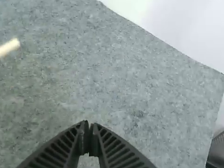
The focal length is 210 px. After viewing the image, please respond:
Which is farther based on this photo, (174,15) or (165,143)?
(174,15)

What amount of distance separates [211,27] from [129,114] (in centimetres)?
24.0

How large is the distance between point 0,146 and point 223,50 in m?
0.390

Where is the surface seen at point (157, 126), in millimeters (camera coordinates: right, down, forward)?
(58, 54, 277)

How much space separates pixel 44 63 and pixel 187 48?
28.7 centimetres

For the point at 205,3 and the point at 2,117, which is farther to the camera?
the point at 205,3

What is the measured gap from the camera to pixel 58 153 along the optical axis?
0.095 metres

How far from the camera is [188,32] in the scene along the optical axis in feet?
1.367

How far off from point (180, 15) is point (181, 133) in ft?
0.766

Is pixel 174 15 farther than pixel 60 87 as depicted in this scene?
Yes

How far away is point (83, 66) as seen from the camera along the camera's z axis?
29.9 centimetres

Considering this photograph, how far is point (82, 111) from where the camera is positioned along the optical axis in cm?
25.5

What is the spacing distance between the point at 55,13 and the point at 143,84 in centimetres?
18.5

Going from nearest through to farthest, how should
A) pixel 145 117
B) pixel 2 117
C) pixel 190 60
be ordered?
pixel 2 117 → pixel 145 117 → pixel 190 60

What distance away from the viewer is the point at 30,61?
0.906ft

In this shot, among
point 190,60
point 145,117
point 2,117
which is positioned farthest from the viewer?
point 190,60

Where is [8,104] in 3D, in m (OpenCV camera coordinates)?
(-0.116, 0.023, 0.232)

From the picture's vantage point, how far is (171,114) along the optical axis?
29.4 centimetres

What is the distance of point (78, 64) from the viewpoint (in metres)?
0.299

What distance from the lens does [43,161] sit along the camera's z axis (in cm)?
8.8

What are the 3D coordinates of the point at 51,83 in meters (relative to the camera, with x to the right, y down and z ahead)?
(-0.076, -0.001, 0.266)

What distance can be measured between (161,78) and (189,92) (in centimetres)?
4.5

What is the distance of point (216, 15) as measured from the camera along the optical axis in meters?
0.380
